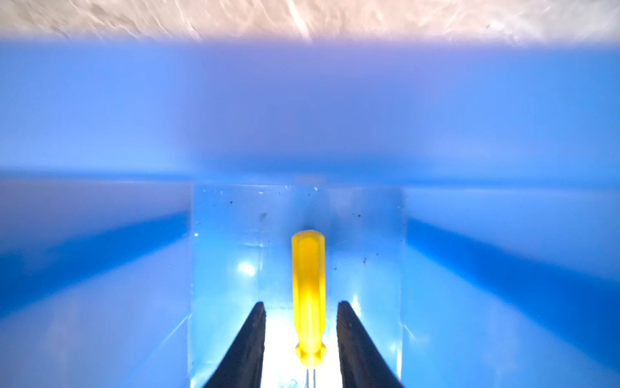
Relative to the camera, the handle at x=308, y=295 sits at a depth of 11.5 cm.
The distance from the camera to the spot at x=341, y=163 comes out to 13.2 cm.
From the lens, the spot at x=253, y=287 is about 13.4 cm away.
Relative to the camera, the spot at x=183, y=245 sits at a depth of 12.7 cm.
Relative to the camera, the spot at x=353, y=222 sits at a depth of 13.0 cm.
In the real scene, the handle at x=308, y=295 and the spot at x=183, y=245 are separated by 7.7 cm, point to point.
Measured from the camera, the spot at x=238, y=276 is 13.4 cm away.
